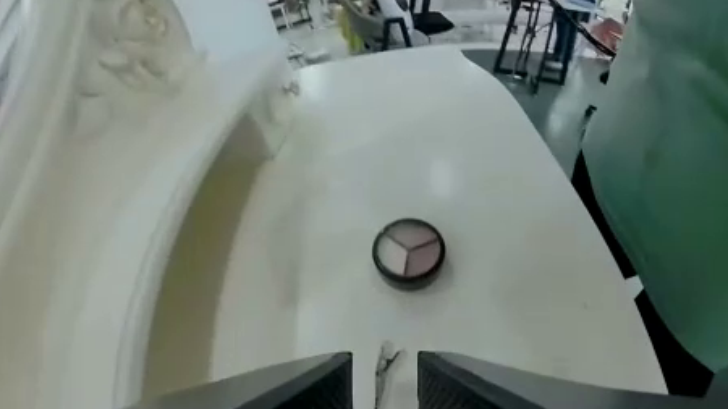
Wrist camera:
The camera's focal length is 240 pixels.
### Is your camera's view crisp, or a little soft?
A little soft and blurry

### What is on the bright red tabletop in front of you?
The tabletop is white, not red; a round compact and a small clip-like item are on it.

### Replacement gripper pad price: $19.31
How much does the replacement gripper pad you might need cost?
$19.31

### Work out how far the round eyeshadow compact at 408,254 is from the camera's viewpoint. [m] Number only.
0.159

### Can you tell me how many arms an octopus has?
An octopus has eight arms.

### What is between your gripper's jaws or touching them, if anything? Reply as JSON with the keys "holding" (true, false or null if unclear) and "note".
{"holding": null, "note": "A small metallic clip-like item appears between the jaw tips, but it seems to be lying on the white surface and contact is unclear."}

### Planning a pinch grasp: is the round eyeshadow compact at 408,254 narrower than the 0.09 metres finger gap? True or false?
true

